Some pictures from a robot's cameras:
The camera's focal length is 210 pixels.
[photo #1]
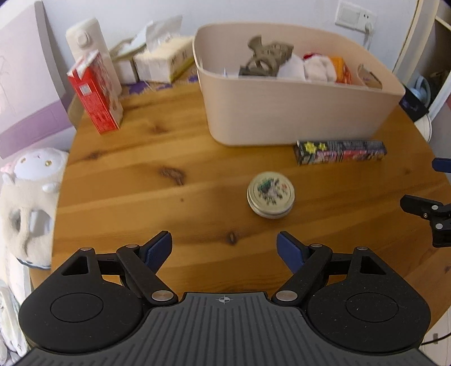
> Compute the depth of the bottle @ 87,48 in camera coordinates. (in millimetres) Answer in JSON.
{"answer_mm": 239}
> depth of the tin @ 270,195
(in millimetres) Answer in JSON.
{"answer_mm": 233}
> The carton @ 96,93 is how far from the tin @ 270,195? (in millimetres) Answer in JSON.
{"answer_mm": 278}
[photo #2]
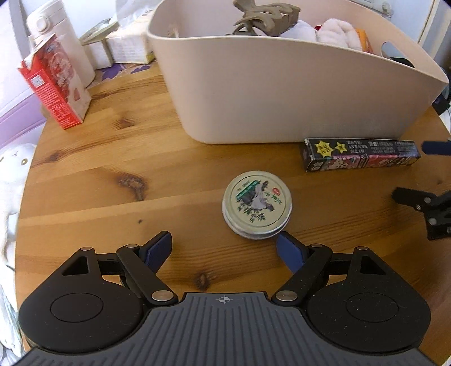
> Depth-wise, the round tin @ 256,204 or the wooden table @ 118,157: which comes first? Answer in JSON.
{"answer": "round tin"}
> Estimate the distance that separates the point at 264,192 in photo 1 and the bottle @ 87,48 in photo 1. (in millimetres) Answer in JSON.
{"answer_mm": 377}
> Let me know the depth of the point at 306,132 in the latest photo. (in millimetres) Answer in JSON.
{"answer_mm": 176}
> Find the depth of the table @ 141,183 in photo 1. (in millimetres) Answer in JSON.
{"answer_mm": 247}
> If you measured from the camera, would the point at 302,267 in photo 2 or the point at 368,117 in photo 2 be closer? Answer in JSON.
{"answer": "point at 302,267 in photo 2"}
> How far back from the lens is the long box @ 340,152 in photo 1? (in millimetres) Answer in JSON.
{"answer_mm": 259}
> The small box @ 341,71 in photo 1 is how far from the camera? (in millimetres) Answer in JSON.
{"answer_mm": 289}
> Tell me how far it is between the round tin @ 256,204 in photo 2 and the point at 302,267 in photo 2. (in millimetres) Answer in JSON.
{"answer_mm": 77}
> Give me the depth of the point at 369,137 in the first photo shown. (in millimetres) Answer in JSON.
{"answer_mm": 272}
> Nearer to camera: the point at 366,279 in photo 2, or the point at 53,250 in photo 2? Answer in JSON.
{"answer": "point at 366,279 in photo 2"}
